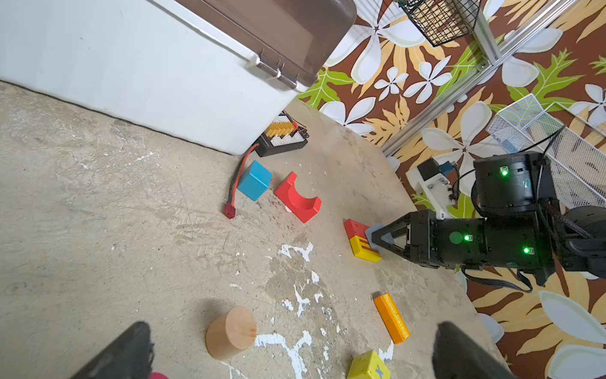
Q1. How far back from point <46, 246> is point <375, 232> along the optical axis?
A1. 28.2 cm

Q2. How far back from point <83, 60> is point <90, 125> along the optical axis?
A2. 3.5 cm

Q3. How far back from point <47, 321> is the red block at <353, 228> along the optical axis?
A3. 30.6 cm

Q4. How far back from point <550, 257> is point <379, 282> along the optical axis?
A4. 13.7 cm

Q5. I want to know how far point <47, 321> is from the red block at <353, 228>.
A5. 38.6 cm

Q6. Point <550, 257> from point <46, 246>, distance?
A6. 46.7 cm

